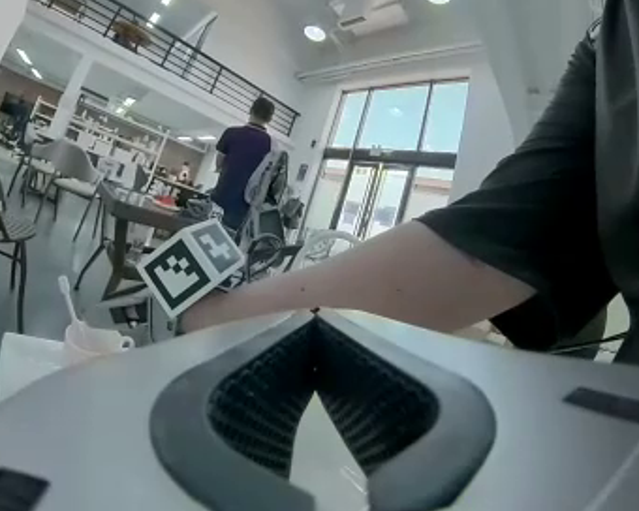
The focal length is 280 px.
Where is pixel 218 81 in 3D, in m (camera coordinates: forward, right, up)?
(5.225, -2.273, 3.740)

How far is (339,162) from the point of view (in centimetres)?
636.1

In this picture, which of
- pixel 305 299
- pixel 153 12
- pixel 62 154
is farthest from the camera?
pixel 153 12

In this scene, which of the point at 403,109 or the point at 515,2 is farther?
the point at 403,109

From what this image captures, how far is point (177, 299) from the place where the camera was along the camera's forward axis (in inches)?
10.46

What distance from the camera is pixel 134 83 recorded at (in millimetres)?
4193

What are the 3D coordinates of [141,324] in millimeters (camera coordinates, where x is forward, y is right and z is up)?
(291, -191, -85)

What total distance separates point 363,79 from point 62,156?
239.44 inches

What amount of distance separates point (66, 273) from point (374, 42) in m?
6.667

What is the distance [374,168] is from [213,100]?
12.417ft

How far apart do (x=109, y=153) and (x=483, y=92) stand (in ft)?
23.232

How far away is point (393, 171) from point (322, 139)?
201.0 centimetres

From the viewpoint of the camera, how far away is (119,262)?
1.133m

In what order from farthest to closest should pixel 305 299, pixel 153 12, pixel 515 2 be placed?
1. pixel 153 12
2. pixel 515 2
3. pixel 305 299

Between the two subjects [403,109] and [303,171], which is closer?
[403,109]

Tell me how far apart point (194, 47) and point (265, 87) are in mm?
2008

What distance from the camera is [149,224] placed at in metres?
1.103

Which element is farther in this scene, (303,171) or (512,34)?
(303,171)

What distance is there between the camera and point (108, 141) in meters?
4.320

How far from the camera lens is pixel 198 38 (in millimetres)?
4747

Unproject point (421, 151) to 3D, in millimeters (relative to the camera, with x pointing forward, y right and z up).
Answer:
(5119, 2040, 1952)

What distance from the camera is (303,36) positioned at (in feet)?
18.859

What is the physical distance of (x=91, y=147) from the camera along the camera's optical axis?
4.153 m
